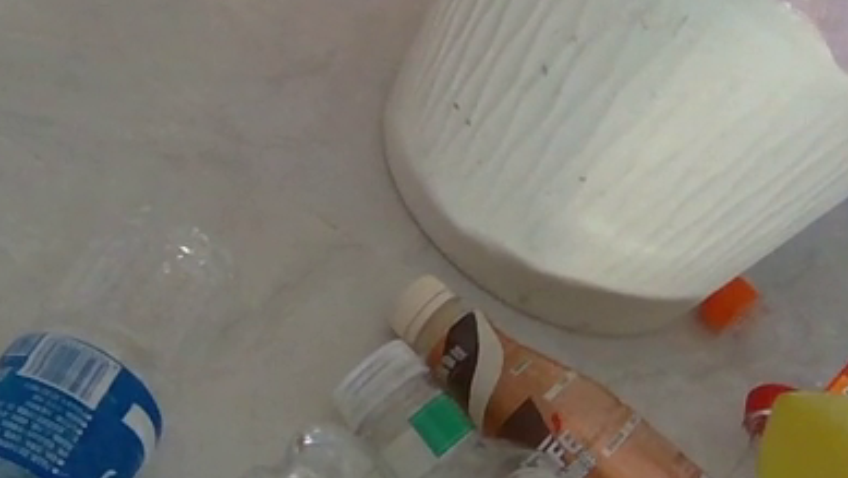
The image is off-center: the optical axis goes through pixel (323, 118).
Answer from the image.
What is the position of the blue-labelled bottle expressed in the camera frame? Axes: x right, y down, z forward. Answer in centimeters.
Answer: (-8.9, 9.9, 26.9)
